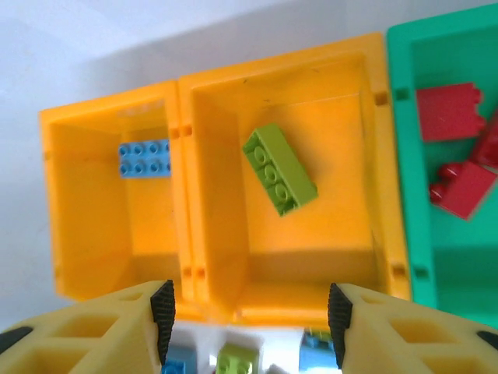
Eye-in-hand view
Towing the red lego at pixel <448, 117> and the blue brick at pixel <142, 159> away from the lens together, is the red lego at pixel <448, 117> the trailing one? yes
If a tracker's offset is estimated x minus true x (rightward positive), and it put the estimate on the red lego at pixel <448, 117> when the truth was the blue brick at pixel <142, 159>, is the offset negative or positive? positive
Which edge of the image, left or right, is the blue brick at pixel <142, 159> closer to than the gripper is? left
Would a person facing the camera need to reach to their right to get the red lego at pixel <448, 117>? no
